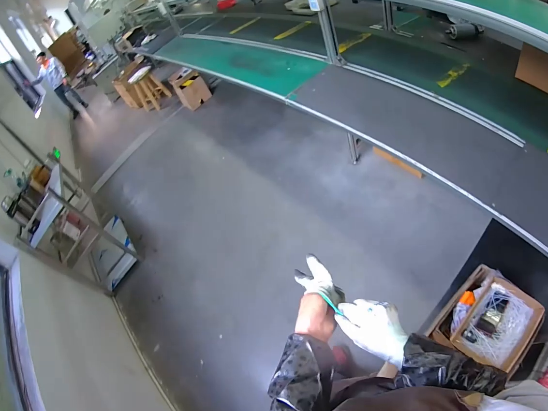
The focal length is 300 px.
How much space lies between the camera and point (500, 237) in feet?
4.04

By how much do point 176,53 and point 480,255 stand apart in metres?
2.69

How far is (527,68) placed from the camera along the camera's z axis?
2.649ft

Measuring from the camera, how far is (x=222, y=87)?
9.284ft

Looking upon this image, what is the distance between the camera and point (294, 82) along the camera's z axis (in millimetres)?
1283

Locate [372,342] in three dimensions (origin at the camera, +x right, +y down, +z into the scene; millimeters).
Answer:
(147, 210, 405)

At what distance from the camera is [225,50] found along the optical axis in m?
1.82

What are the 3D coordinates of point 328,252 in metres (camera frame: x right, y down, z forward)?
(0.275, 0.241, 1.486)

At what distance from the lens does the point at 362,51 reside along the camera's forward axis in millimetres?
1258

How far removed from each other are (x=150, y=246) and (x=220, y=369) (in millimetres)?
1009

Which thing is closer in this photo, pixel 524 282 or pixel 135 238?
pixel 524 282

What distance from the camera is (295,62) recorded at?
53.70 inches

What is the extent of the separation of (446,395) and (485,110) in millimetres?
1022

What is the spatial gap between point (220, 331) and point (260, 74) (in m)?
1.38

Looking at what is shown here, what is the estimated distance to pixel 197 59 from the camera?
1.92 m

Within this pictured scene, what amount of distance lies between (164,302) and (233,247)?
23.86 inches

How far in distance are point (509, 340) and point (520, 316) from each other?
0.330ft

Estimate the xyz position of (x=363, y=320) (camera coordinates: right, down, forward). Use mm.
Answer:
(133, 176, 417)

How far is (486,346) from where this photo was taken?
2.508 ft
